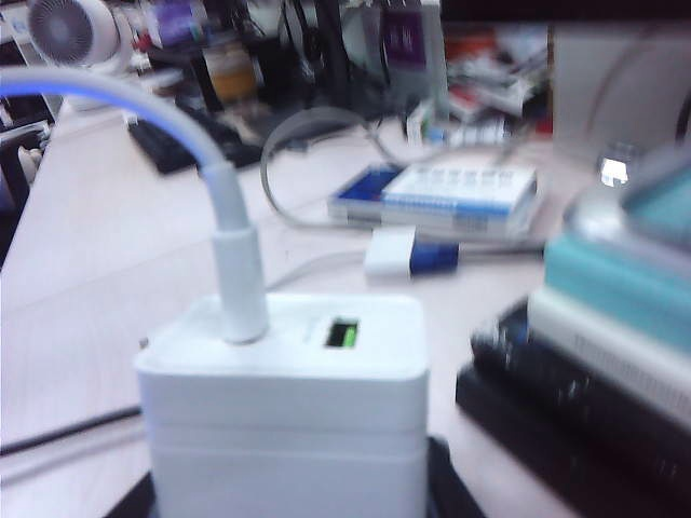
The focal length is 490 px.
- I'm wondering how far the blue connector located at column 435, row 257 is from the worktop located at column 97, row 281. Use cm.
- ~34.8 cm
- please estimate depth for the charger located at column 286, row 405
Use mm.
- ~67 mm
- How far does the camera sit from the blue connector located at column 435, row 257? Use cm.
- ~39.6 cm
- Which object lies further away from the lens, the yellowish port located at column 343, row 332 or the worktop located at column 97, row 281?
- The worktop
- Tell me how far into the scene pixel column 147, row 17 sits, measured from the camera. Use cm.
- ~127.2 cm
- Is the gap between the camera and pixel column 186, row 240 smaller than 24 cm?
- No
